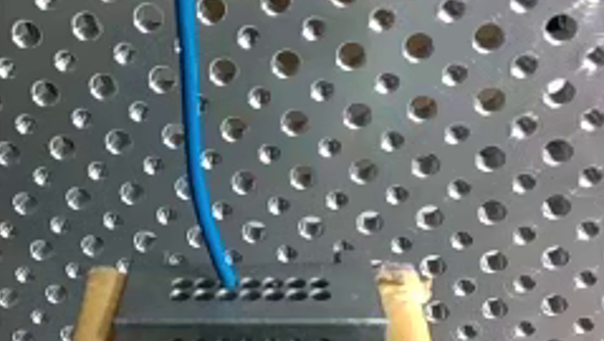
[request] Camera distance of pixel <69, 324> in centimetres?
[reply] 29.0
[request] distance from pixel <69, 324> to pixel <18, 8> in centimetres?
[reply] 12.4
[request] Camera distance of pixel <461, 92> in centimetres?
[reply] 24.3
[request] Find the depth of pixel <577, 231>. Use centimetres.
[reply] 26.3
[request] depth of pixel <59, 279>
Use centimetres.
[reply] 28.0
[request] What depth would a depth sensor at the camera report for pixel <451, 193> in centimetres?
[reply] 26.1
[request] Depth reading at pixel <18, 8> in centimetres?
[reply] 23.4
